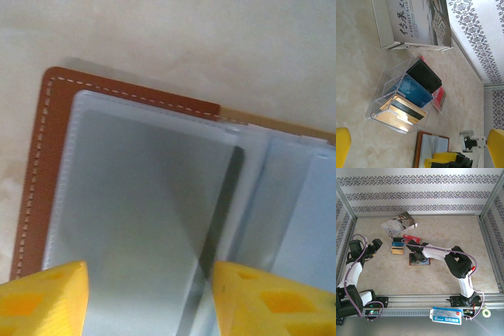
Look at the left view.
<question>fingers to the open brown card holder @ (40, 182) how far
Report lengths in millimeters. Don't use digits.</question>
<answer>Fifty millimetres</answer>
